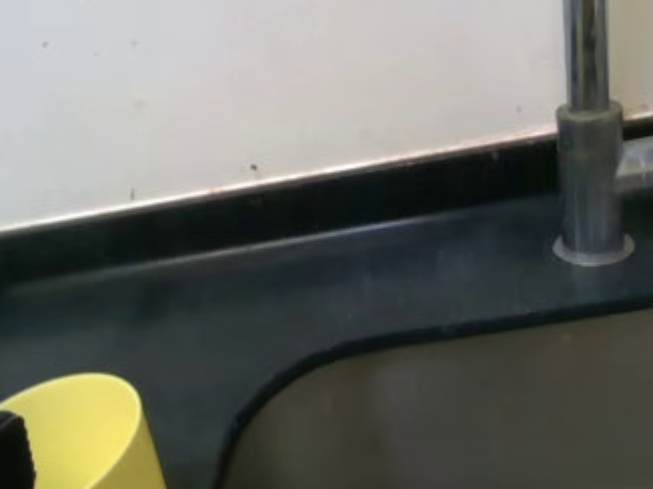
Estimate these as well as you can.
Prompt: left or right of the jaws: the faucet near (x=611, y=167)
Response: Right.

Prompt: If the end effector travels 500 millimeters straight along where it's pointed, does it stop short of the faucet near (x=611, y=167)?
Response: No.

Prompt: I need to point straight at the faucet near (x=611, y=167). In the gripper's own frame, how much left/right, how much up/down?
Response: 148 millimeters right / 71 millimeters down.

